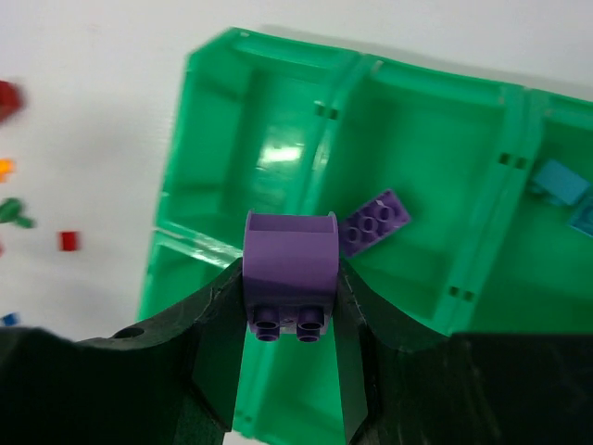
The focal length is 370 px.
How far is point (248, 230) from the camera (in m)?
0.13
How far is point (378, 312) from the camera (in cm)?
8.8
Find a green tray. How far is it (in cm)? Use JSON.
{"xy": [293, 127], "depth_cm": 33.8}
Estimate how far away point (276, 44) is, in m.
0.30
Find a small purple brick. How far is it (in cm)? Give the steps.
Location: (382, 217)
Endpoints: (360, 209), (380, 240)
Apparent span = √((380 - 360)² + (240 - 209)²) = 37 px
True span ≈ 3.1 cm
Depth = focal length · true span / apparent span = 370 · 3.1 / 37 = 31.0 cm
